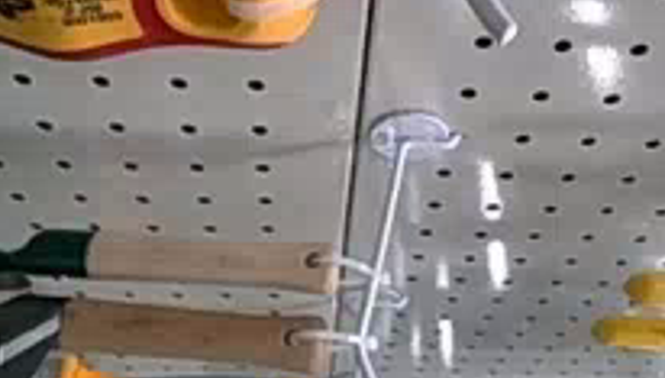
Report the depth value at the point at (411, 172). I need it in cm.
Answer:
Its depth is about 31.9cm.
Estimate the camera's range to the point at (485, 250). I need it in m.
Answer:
0.384m from the camera.
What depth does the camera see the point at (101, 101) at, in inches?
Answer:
Close to 10.9in.
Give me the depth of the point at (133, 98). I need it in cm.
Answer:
The point at (133, 98) sits about 27.6cm away.
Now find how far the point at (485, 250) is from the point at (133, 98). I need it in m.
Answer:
They're about 0.206m apart.
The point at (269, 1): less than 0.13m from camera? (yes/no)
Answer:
Yes
